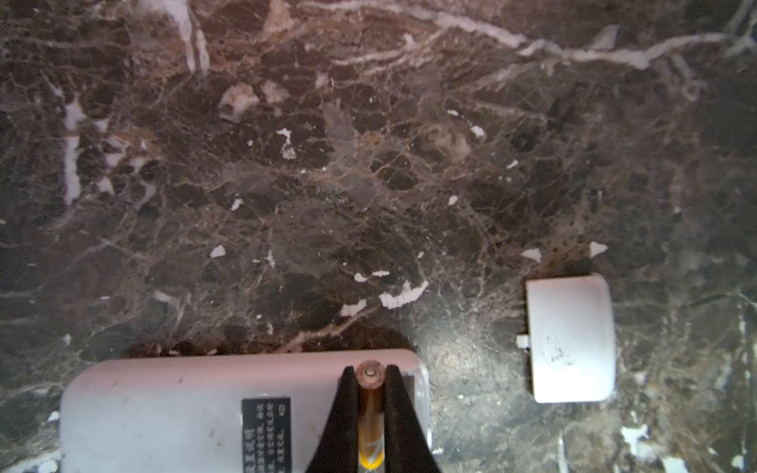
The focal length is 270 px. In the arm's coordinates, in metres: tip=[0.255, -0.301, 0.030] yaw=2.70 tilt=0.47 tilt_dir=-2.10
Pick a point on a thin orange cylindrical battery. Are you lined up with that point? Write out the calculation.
Thin orange cylindrical battery: at (371, 413)
Spot straight below the gripper: (365, 356)
Error right in the picture: about 0.000 m
Error up in the picture: about -0.005 m
Picture right, in the arm's axes = (cos(yaw), sin(yaw)) = (cos(2.70), sin(2.70)) = (-0.904, 0.427)
Picture up, in the arm's axes = (-sin(yaw), cos(yaw)) = (-0.427, -0.904)
Move = error right * picture right + error up * picture up = 0.000 * (-0.904, 0.427) + (-0.005) * (-0.427, -0.904) = (0.002, 0.005) m
New position = tip + move = (0.255, -0.301) + (0.002, 0.005) = (0.257, -0.296) m
Length of the move = sqrt(0.002^2 + 0.005^2) = 0.005 m
Lined up (within 0.02 m)? 0.005 < 0.02, so yes
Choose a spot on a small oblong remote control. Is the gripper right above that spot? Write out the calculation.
Small oblong remote control: at (184, 409)
Spot straight below the gripper: (365, 356)
Error right in the picture: about -0.066 m
Error up in the picture: about -0.009 m
Picture right, in the arm's axes = (cos(yaw), sin(yaw)) = (cos(2.70), sin(2.70)) = (-0.904, 0.427)
Picture up, in the arm's axes = (-sin(yaw), cos(yaw)) = (-0.427, -0.904)
Move = error right * picture right + error up * picture up = -0.066 * (-0.904, 0.427) + (-0.009) * (-0.427, -0.904) = (0.064, -0.020) m
New position = tip + move = (0.255, -0.301) + (0.064, -0.020) = (0.319, -0.321) m
Length of the move = sqrt(0.064^2 + (-0.020)^2) = 0.067 m
Lined up (within 0.02 m)? 0.067 >= 0.02, so no
